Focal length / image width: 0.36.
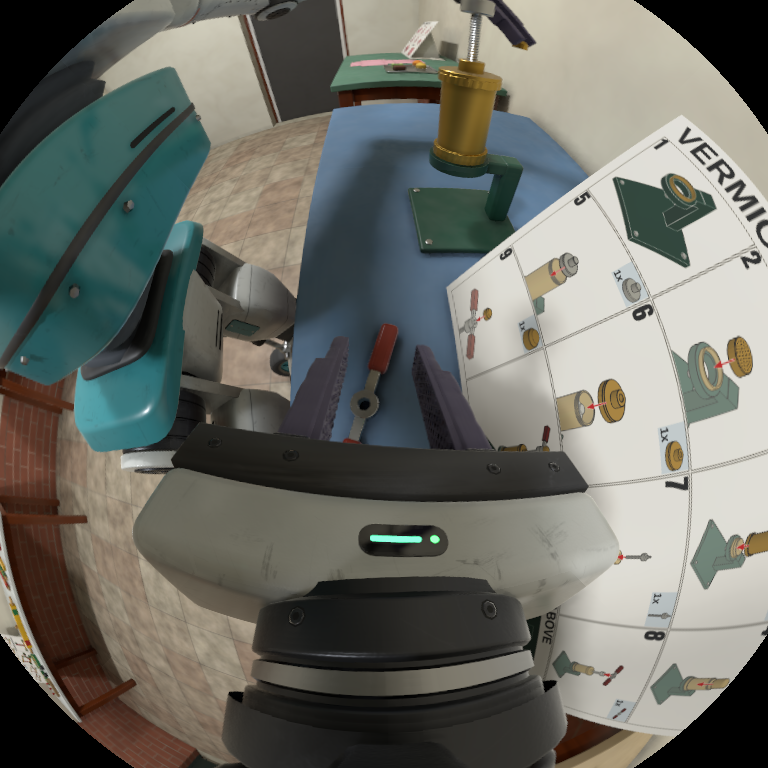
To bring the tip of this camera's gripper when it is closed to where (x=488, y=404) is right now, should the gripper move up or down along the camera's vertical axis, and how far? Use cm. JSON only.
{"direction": "down", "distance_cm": 3.9}

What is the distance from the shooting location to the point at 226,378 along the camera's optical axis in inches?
42.41

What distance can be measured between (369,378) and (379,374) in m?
0.01

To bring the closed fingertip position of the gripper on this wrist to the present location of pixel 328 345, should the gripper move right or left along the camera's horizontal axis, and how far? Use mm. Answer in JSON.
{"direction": "left", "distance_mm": 55}

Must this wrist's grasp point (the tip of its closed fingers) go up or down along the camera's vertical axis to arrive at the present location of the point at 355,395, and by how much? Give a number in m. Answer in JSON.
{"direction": "down", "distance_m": 0.032}

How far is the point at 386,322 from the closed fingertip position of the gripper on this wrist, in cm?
8.8

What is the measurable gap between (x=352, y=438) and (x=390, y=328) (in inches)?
4.38

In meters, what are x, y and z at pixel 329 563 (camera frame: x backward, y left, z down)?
(-0.044, 0.010, 0.034)

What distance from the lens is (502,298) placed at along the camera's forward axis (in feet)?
0.71

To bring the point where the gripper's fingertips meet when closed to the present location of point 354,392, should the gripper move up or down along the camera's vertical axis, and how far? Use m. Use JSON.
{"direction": "down", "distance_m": 0.030}

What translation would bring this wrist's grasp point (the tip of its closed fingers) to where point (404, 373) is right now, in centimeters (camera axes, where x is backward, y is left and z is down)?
(-6.1, -2.2, 1.1)

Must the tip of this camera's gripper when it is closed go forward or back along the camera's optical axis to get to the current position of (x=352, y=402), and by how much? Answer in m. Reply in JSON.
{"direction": "forward", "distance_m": 0.041}

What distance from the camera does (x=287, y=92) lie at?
157.7cm

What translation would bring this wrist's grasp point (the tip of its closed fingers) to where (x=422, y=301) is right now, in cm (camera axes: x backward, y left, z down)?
(-8.2, -4.4, -6.8)

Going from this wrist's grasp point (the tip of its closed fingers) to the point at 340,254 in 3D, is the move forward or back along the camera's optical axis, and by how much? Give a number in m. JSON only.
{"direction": "forward", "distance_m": 0.108}

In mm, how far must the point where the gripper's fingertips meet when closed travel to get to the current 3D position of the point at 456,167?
217

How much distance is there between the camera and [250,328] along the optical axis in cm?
47.4

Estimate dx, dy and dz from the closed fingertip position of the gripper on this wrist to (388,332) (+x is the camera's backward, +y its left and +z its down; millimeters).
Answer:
(-58, -7, -28)

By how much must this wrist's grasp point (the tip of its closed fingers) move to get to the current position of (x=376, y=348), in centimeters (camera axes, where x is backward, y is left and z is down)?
(-5.4, 0.5, -1.2)
